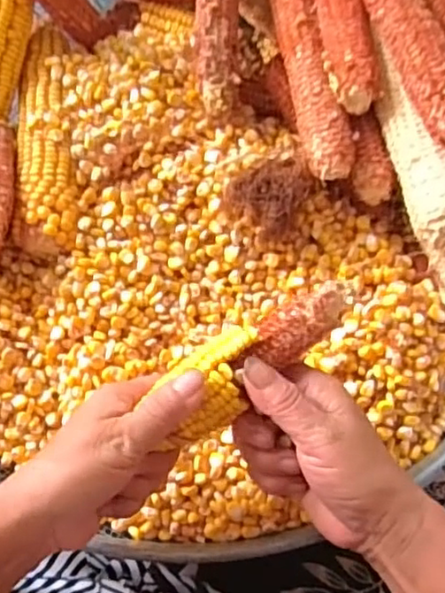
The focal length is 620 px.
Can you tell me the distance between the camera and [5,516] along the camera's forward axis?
278 millimetres

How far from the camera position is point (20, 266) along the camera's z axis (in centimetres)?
46.5

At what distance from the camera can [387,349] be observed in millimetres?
422

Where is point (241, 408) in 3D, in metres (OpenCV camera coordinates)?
(0.009, 0.061, 0.332)

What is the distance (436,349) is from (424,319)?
2.3 cm

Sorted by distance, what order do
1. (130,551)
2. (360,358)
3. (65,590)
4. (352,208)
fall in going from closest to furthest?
(65,590)
(130,551)
(360,358)
(352,208)

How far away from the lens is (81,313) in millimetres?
432

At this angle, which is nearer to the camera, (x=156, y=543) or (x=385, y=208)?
(x=156, y=543)

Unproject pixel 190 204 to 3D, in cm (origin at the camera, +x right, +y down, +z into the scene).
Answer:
(-2.5, -6.5, 47.0)

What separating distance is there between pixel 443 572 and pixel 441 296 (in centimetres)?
20.1

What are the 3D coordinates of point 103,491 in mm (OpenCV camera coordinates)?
(-61, 100, 302)

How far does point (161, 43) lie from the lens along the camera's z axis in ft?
1.684

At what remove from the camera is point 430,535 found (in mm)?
303

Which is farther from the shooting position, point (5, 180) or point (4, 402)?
point (5, 180)

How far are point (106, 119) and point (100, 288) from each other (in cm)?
13.3

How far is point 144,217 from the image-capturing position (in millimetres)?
461

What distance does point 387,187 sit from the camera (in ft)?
1.468

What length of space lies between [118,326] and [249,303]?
0.097 metres

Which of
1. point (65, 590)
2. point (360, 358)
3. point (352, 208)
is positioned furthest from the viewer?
point (352, 208)

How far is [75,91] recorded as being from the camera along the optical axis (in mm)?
487

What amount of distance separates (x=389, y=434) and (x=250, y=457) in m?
0.114

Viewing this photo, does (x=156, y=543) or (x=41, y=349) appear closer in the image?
(x=156, y=543)

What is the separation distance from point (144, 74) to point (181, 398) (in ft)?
0.933
